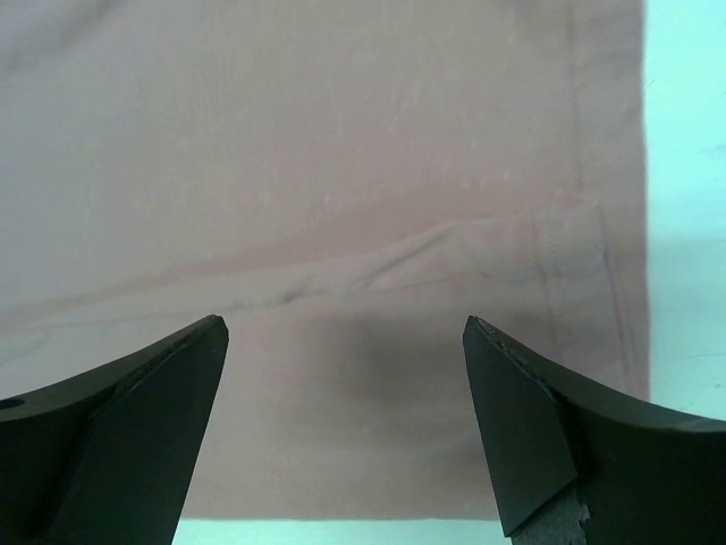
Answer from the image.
(1) How far away does the spot at pixel (469, 87) sit from the point where this was shot? No need to be exact.
Solution: About 192 millimeters from the camera.
(2) In this image, is the spot at pixel (32, 345) over 500 millimeters away from the camera? Reply YES or NO.
Solution: NO
(3) Estimate depth: the spot at pixel (246, 164). No need to be exact.
Solution: 223 millimeters or so.
(4) what depth is the spot at pixel (26, 291) at
No need to be exact.
Solution: Close to 272 millimeters.
(5) Is the spot at pixel (166, 200) further away from the camera than the spot at pixel (517, 164)? Reply YES or NO.
Solution: YES
(6) What's the as-the-crow-flies distance from the spot at pixel (32, 345) to the spot at pixel (517, 164)? No need to be exact.
Solution: It's about 304 millimeters.
(7) I want to know how far the spot at pixel (64, 94) is from the camera. No need to be exact.
Solution: It's 240 millimeters away.
